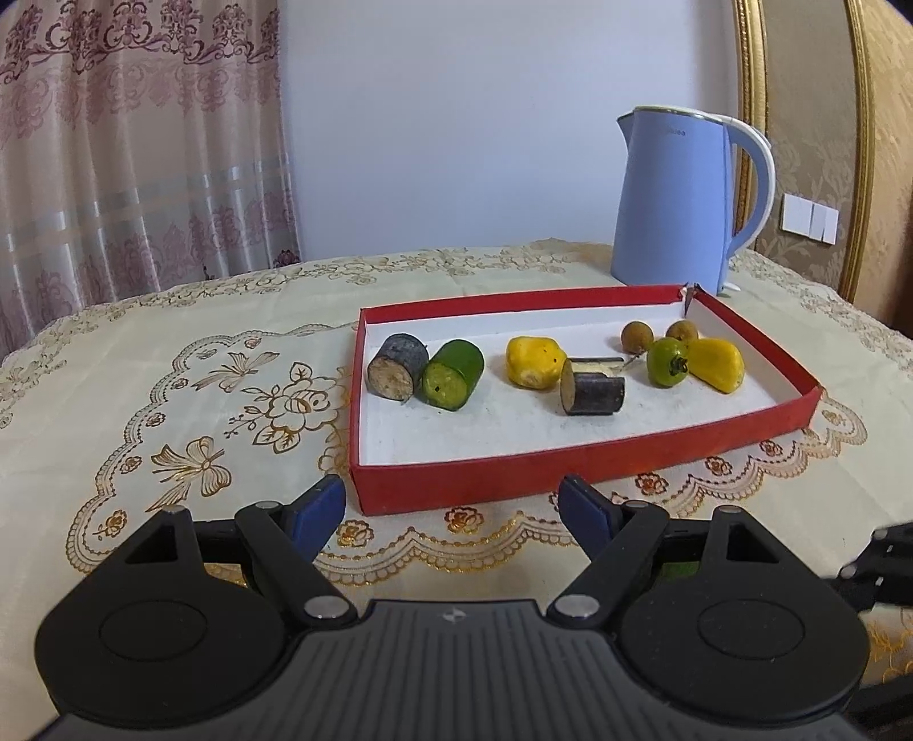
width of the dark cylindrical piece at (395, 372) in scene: 0.03 m.
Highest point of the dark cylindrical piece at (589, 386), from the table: 0.04 m.
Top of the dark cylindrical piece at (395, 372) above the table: 0.04 m.
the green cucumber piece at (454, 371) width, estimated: 0.03 m.
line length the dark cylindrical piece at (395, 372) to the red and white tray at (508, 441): 0.08 m.
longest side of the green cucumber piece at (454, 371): 0.05 m.
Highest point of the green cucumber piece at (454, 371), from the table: 0.03 m.
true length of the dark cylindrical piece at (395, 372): 0.04 m.
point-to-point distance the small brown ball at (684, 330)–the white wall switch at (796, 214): 0.81 m.
